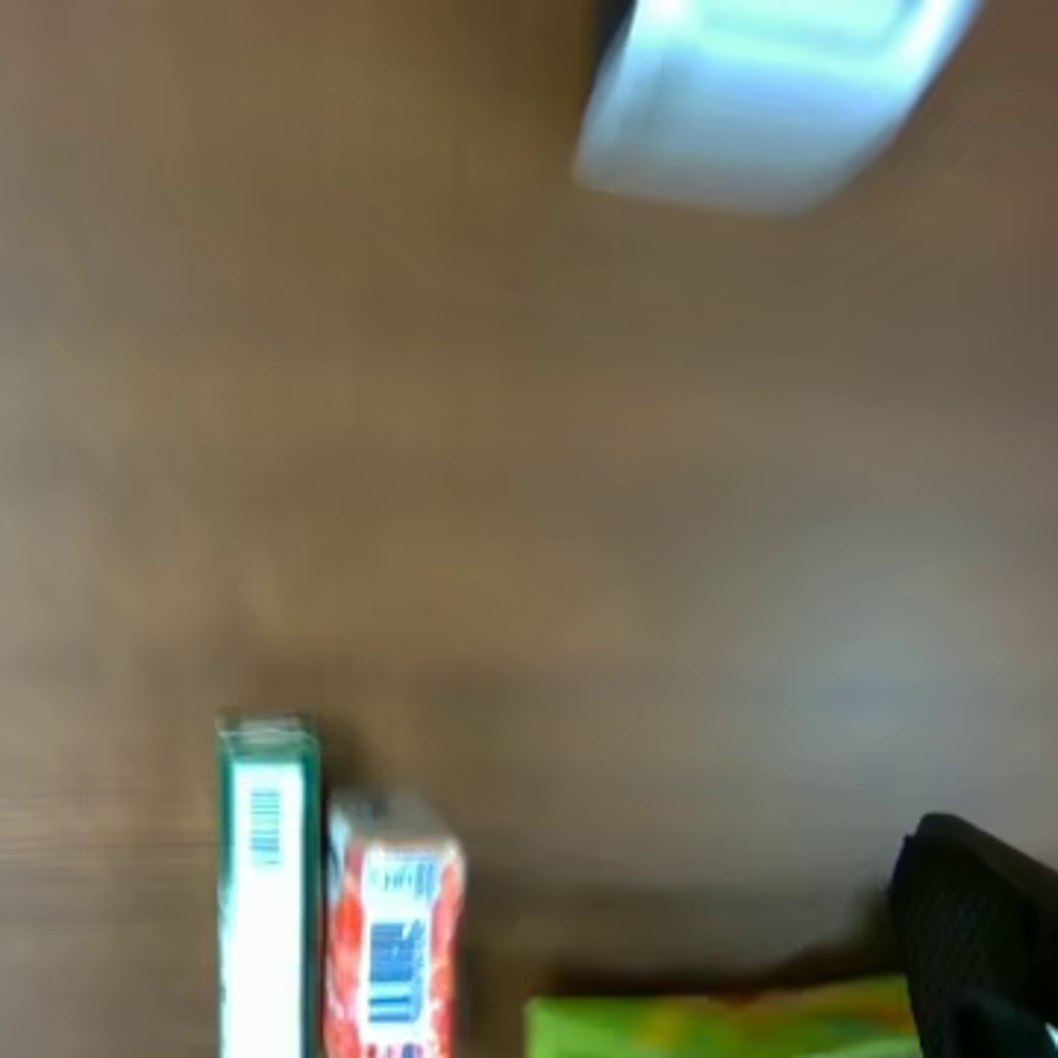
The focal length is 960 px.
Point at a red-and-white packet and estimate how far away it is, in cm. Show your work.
Location: (398, 862)
Edge pixels: (326, 924), (455, 928)
Size in the image = sqrt((455 - 326)^2 + (928 - 924)^2) = 129 px
Actual size: about 2.9 cm
Distance = focal length * actual size / size in the image = 960 * 2.9 / 129 = 21.6 cm
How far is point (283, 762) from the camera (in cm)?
22.4
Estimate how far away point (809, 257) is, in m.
0.284
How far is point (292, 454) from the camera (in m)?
0.256
